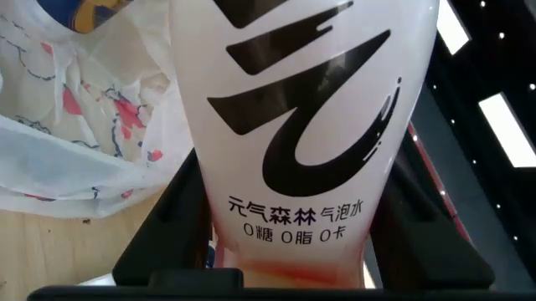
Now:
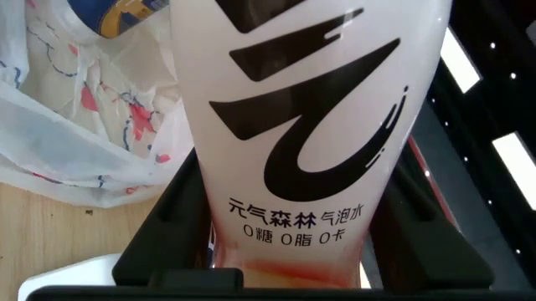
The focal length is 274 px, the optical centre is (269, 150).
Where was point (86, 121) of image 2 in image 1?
[71, 127]
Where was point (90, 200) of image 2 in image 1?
[86, 211]
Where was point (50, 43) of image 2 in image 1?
[21, 45]
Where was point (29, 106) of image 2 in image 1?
[10, 127]
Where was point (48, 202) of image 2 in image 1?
[43, 219]
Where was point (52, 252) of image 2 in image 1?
[55, 267]
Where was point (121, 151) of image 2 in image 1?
[112, 159]
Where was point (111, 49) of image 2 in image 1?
[88, 44]
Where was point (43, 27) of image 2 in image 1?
[10, 27]
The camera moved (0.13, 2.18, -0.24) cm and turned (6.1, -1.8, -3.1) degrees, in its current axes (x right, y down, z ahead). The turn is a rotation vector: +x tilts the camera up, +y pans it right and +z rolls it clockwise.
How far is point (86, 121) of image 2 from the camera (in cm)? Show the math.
In image 1: (71, 127)
Lens distortion: small
Without the rotation = (71, 127) rotated by (-6.1, 1.8, 3.1) degrees = (85, 146)
Shift in y = 146 − 121 = 25 px
Pixels from centre = 146 − 150 = -4 px
Depth = (focal length × move down − pixels from centre × move ahead) / shift = (274 × 2.18 − (-4) × (-0.24)) / 25 = (597.32 − 0.96) / 25 = 596.36 / 25 = 23.9 cm
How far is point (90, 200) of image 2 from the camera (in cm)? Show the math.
In image 1: (86, 211)
Lens distortion: small
Without the rotation = (86, 211) rotated by (-6.1, 1.8, 3.1) degrees = (90, 231)
Shift in y = 231 − 200 = 31 px
Pixels from centre = 231 − 150 = 81 px
Depth = (focal length × move down − pixels from centre × move ahead) / shift = (274 × 2.18 − 81 × (-0.24)) / 31 = (597.32 − (-19.44)) / 31 = 616.76 / 31 = 19.9 cm
